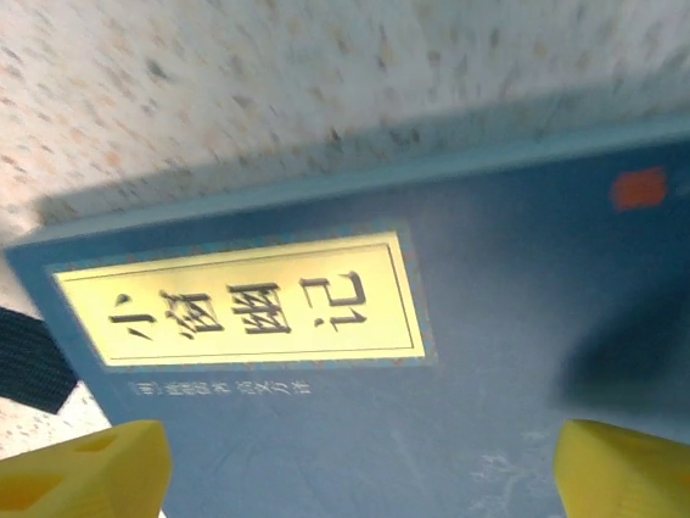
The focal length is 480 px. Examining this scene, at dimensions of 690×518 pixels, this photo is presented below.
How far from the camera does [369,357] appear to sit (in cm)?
10.7

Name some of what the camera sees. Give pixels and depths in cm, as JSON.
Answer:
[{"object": "blue book", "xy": [473, 360], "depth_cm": 10.0}]

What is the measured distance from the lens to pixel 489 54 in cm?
8.3

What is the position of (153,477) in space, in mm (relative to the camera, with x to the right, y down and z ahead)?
(-36, 41, 88)

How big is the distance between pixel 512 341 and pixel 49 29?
12.1 cm

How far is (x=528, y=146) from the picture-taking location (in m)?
0.08

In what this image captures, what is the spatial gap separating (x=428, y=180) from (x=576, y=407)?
0.06 meters

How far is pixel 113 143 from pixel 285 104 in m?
0.05

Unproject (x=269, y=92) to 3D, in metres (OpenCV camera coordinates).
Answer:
(-0.015, -0.034, 0.098)

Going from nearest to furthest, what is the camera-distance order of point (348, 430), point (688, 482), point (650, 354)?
1. point (688, 482)
2. point (650, 354)
3. point (348, 430)

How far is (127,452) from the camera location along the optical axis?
7.9 cm

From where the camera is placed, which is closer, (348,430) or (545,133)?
(545,133)

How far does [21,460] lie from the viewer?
0.07 meters

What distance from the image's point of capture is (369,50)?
0.09 meters

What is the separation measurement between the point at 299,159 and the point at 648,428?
0.302ft

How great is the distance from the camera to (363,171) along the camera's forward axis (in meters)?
0.10

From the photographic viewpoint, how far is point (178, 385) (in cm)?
13.1

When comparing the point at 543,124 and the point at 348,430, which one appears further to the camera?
the point at 348,430
